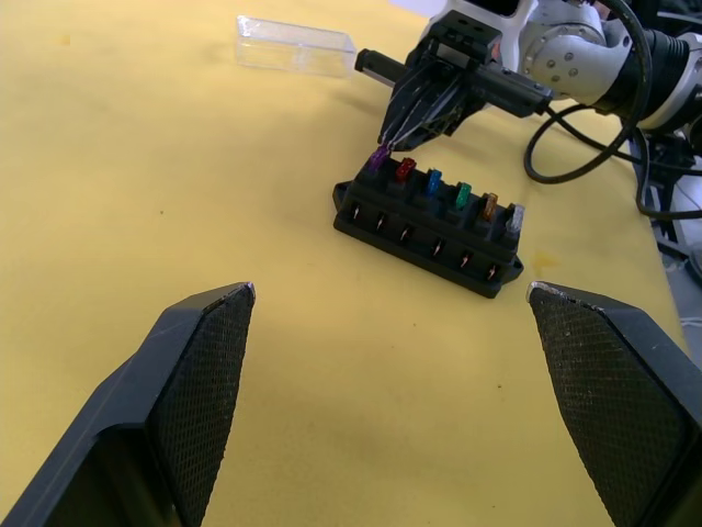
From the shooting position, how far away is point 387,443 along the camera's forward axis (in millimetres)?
169

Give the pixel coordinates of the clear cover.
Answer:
[296, 45]

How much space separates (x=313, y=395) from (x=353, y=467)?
0.032 m

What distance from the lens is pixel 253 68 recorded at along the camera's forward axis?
1.156 feet

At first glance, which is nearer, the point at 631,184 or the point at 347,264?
the point at 347,264

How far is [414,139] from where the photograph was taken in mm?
241

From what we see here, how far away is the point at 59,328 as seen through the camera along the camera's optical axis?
174 millimetres

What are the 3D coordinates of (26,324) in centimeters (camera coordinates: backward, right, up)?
(-17.3, -13.0, -2.5)

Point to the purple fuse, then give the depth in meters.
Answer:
(380, 158), 0.232 meters

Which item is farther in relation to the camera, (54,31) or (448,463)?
(54,31)

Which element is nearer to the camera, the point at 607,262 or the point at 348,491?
the point at 348,491

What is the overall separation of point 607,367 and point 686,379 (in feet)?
0.040

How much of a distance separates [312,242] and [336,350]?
0.068 m

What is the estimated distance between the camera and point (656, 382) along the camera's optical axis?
2.44 inches

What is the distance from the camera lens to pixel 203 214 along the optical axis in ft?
0.767

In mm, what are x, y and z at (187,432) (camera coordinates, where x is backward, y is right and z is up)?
(-67, -25, -26)

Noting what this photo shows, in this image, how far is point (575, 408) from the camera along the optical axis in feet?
0.273

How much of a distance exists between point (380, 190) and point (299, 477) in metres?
0.139

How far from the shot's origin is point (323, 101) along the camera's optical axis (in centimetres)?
33.9
